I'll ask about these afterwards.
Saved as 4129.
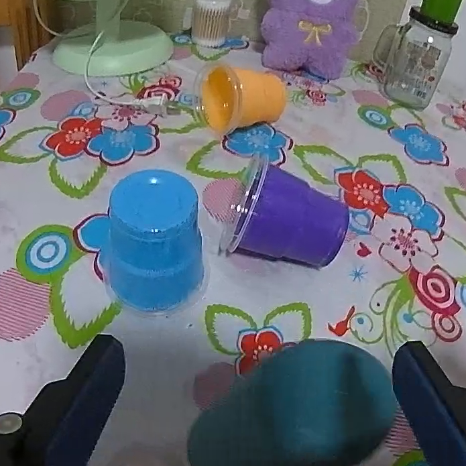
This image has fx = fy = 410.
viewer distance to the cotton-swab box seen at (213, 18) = 555 mm
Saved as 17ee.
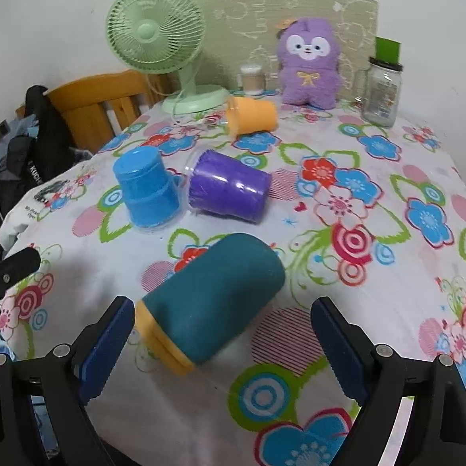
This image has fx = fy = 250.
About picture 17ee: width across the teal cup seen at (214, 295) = 63 mm
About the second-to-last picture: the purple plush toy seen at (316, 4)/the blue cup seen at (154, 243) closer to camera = The blue cup
